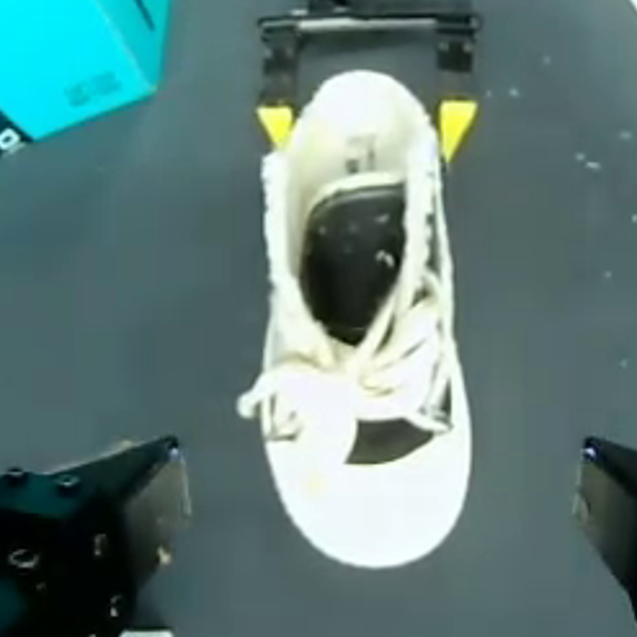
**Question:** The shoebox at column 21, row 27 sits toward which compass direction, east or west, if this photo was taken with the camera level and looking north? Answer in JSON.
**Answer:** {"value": "west"}

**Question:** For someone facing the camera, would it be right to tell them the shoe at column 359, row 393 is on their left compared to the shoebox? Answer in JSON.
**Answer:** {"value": "yes"}

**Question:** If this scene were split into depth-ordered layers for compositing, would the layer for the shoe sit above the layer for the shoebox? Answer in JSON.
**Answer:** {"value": "yes"}

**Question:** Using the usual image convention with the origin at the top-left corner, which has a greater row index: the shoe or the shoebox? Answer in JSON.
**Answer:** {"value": "the shoe"}

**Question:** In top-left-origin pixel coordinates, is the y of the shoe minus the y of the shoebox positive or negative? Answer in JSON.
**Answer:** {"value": "positive"}

